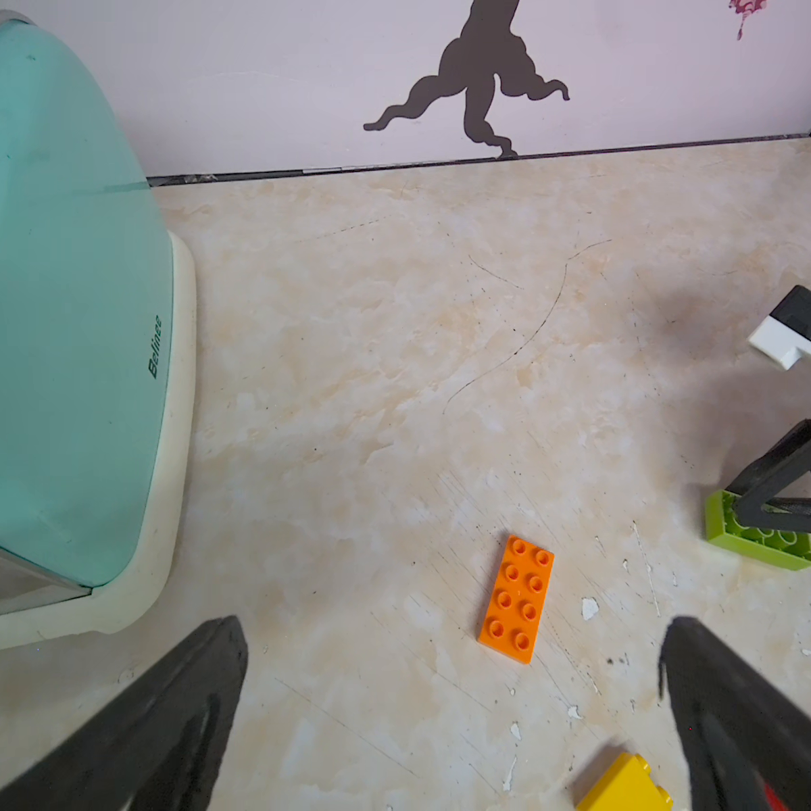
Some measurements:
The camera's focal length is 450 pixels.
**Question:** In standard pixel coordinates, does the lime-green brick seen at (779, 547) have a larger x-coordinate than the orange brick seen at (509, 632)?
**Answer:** yes

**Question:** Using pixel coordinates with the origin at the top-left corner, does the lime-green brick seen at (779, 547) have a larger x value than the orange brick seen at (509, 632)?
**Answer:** yes

